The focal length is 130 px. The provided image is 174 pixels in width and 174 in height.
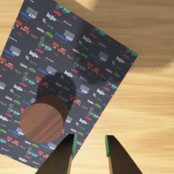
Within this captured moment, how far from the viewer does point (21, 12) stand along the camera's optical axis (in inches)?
6.89

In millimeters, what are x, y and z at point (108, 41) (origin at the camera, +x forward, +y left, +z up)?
(181, -29, 60)

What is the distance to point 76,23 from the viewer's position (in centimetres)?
17.7

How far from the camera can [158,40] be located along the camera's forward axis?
20.3 centimetres

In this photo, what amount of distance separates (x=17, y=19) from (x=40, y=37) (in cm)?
3.4

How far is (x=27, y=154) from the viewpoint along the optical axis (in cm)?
20.9

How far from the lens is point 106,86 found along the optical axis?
0.628ft

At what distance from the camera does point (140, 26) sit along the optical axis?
200 mm

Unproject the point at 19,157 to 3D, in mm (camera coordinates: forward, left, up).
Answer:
(210, 107, -113)

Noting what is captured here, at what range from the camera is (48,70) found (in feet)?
0.614

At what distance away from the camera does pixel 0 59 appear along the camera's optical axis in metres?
0.184

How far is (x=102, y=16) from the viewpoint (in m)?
0.197

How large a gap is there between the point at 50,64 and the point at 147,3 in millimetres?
161

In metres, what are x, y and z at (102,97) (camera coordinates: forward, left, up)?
(0.194, -0.022, -0.015)

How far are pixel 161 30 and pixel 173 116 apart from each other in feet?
0.464
